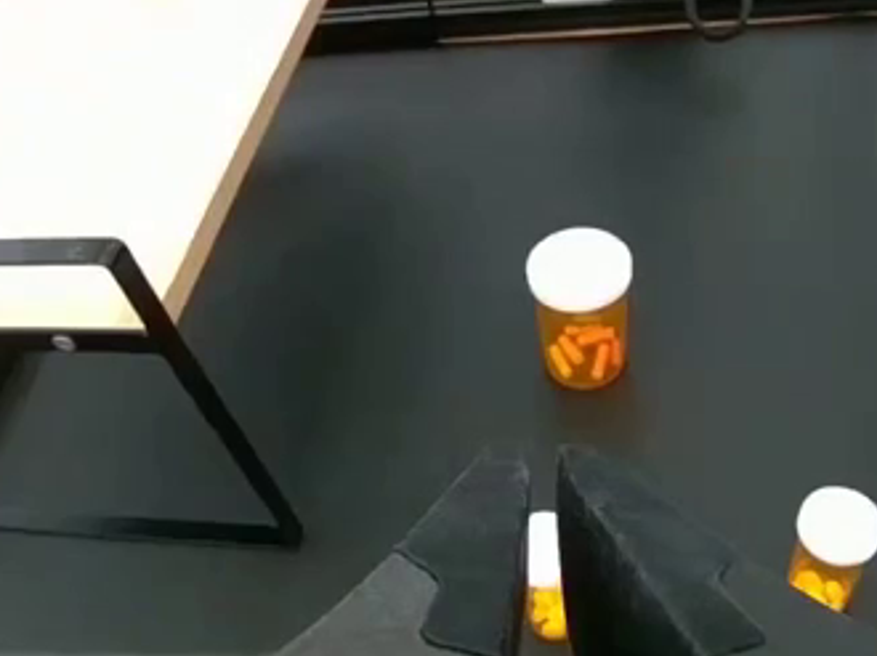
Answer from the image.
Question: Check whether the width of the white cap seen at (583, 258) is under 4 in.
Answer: Yes

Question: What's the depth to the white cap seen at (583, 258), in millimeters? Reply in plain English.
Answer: In this image, the depth of the white cap seen at (583, 258) is roughly 377 mm.

